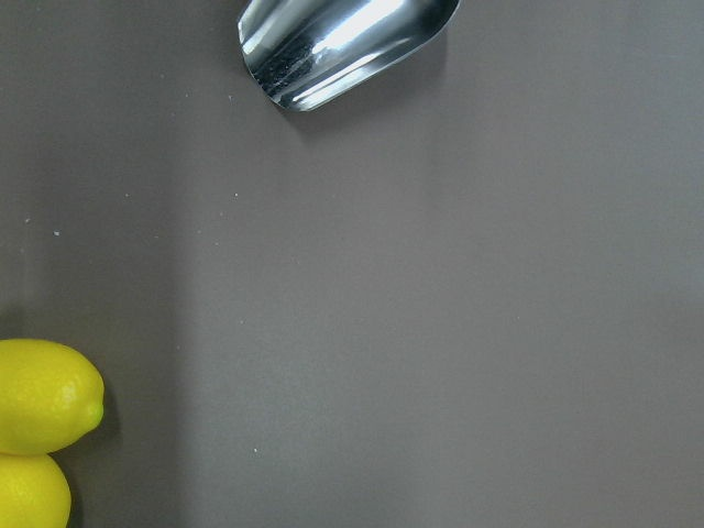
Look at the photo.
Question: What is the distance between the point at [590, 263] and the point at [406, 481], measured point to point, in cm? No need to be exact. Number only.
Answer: 21

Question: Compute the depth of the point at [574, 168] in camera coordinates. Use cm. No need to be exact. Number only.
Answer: 36

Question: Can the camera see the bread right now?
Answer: No

